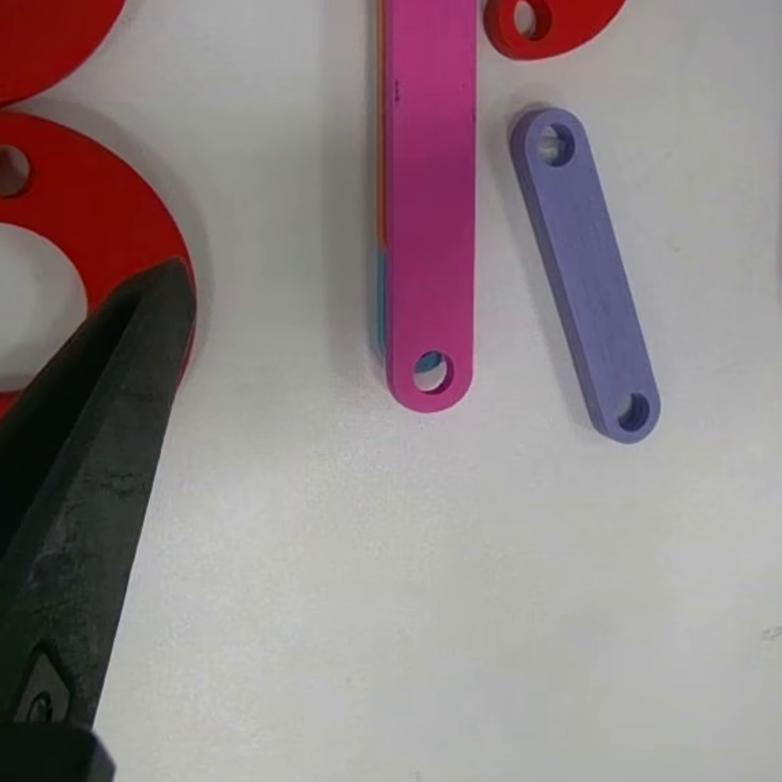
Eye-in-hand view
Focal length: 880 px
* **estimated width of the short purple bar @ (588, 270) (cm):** 2
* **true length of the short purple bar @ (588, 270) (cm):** 9
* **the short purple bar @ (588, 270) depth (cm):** 21
